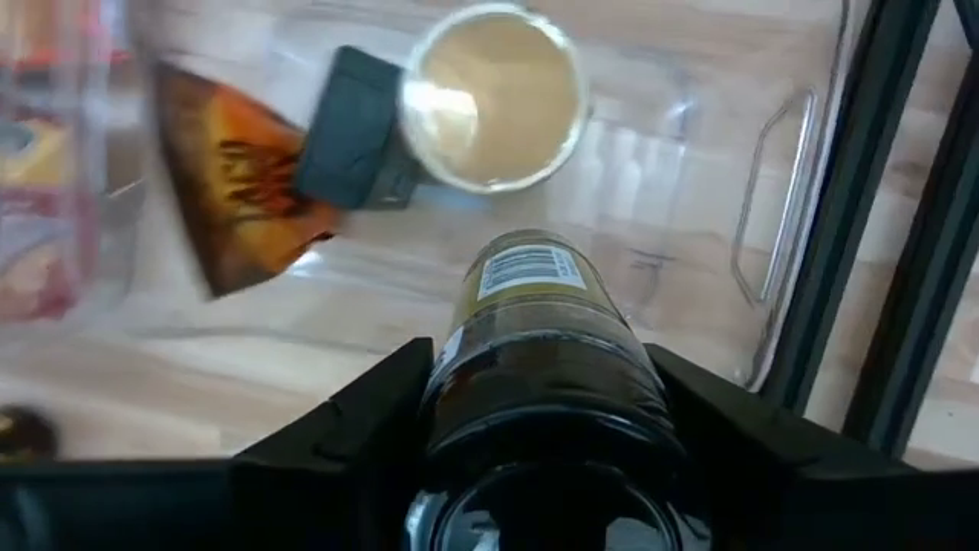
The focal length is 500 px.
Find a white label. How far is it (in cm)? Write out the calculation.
Pixel: (528, 265)
Endpoints: (483, 274), (575, 264)
Span in the image = sqrt((575 - 483)^2 + (274 - 264)^2) = 93 px
Actual span: about 2.2 cm
Depth = focal length * actual span / span in the image = 500 * 2.2 / 93 = 11.8 cm
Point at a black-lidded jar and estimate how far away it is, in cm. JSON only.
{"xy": [556, 472], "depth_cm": 6.2}
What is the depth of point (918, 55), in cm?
24.6
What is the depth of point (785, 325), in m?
0.269
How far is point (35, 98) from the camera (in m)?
0.252
